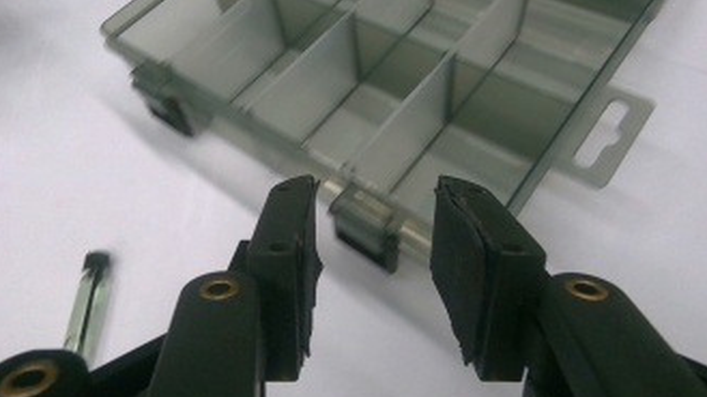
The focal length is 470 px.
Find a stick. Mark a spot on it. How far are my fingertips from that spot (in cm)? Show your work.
Where the fingertips would meet: at (375, 230), depth ≈ 11.2 cm
Stick: at (89, 301), depth ≈ 18.4 cm
Forward = object depth − fingertip depth = 18.4 − 11.2 = 7.2 cm
Right of the fingertips ≈ -10.7 cm
Down from the fingertips ≈ 3.2 cm
Distance = √(forward² + right² + down²) = √(7.2² + (-10.7)² + 3.2²) = 13.3 cm
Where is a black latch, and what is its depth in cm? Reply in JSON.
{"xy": [366, 234], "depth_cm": 15.8}
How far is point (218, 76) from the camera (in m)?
0.217
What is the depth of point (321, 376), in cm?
16.3
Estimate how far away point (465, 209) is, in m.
0.086
